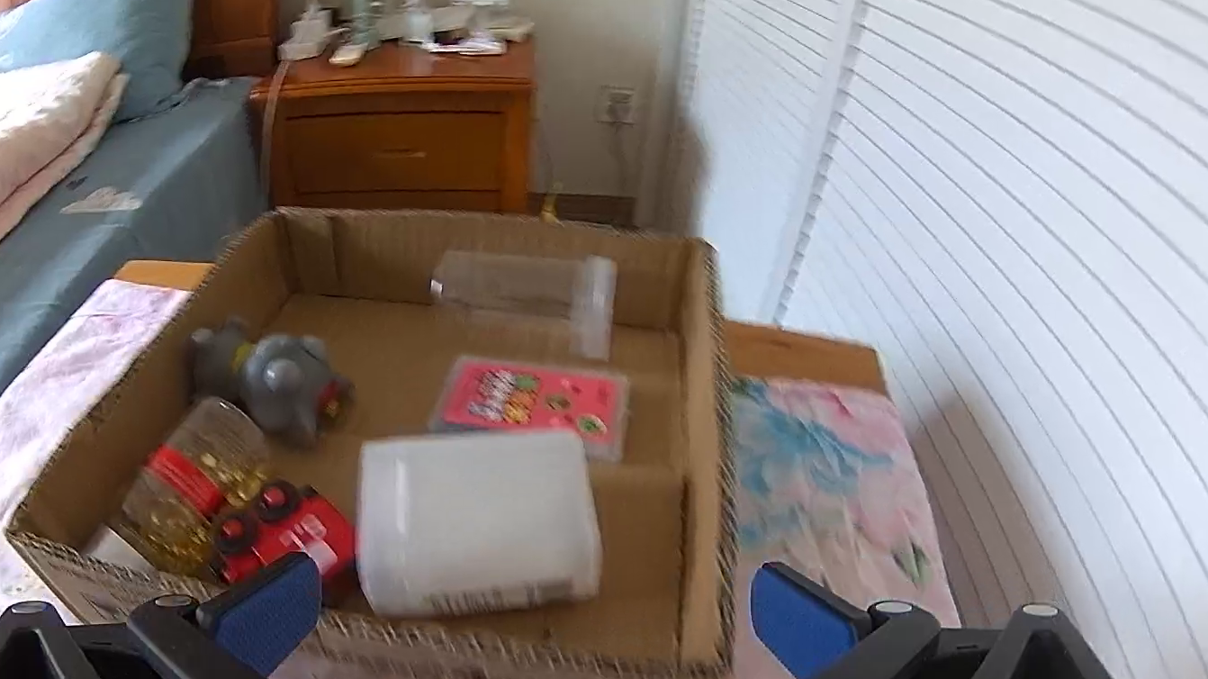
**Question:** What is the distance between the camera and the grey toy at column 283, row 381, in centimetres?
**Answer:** approx. 28.2 centimetres

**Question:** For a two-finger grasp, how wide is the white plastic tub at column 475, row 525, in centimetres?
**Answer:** approx. 8.5 centimetres

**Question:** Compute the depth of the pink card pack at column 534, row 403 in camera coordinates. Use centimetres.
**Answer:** approx. 31.7 centimetres

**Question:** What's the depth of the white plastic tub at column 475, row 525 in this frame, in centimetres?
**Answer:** approx. 22.6 centimetres

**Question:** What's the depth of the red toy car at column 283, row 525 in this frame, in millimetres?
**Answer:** approx. 239 millimetres

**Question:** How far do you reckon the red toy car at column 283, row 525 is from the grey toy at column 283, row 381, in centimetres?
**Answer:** approx. 7.2 centimetres

